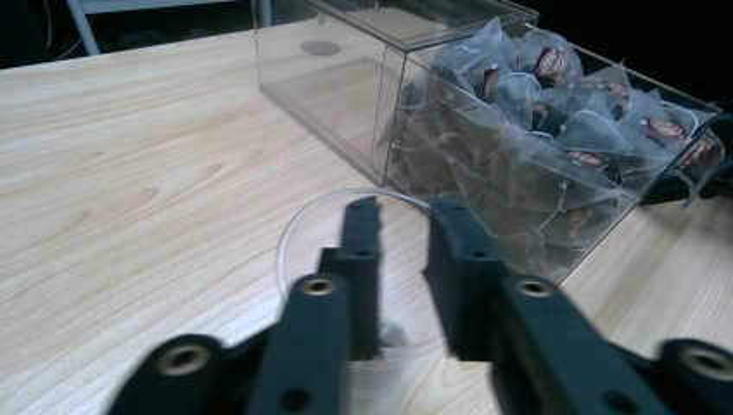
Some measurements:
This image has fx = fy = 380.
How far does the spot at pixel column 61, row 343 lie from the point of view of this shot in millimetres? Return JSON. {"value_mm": 184}
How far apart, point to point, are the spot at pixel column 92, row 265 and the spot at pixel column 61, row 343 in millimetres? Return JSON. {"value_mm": 47}
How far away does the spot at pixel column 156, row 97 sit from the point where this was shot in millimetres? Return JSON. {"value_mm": 351}
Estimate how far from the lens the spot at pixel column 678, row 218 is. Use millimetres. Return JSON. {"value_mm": 309}
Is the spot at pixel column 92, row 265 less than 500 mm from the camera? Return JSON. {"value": true}
